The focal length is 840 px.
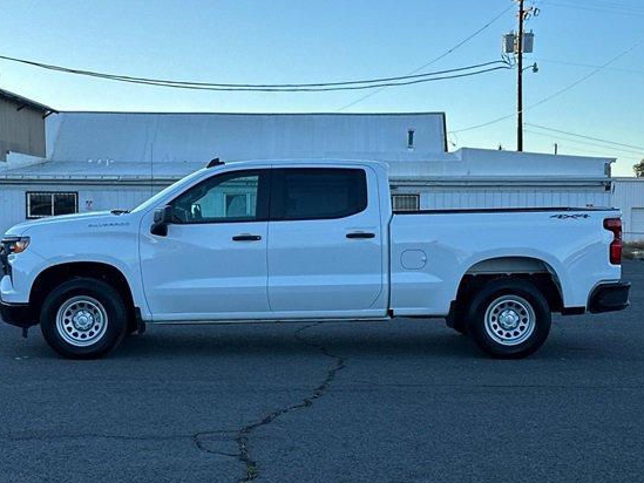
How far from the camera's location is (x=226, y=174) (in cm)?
898

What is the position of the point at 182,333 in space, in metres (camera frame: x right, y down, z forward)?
(-1.79, 1.18, 10.75)

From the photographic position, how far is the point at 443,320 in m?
12.2

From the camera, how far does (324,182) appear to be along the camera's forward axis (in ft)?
29.8

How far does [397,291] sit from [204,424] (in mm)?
3257

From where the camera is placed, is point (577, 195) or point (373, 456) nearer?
point (373, 456)

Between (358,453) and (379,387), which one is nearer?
(358,453)

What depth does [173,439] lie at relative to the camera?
19.2 feet

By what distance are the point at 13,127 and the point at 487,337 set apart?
31409 millimetres

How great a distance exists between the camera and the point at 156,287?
346 inches

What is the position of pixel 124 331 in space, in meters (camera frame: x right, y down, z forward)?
(-2.10, 0.96, 8.93)

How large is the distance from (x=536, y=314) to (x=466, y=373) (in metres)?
1.26

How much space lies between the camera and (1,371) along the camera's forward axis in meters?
8.22

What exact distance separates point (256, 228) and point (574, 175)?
25384 millimetres

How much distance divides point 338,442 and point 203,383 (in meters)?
2.27

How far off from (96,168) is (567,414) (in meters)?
30.0

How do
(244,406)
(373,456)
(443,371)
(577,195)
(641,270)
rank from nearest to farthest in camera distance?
(373,456), (244,406), (443,371), (641,270), (577,195)

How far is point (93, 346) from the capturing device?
8.85 m

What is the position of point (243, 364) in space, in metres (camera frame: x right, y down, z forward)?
(-0.82, 1.27, 8.72)

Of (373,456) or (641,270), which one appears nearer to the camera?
(373,456)

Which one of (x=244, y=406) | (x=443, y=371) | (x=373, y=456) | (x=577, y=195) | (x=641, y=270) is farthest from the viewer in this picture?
(x=577, y=195)

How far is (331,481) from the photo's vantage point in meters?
4.99

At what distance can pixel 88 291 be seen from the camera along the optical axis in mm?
8817
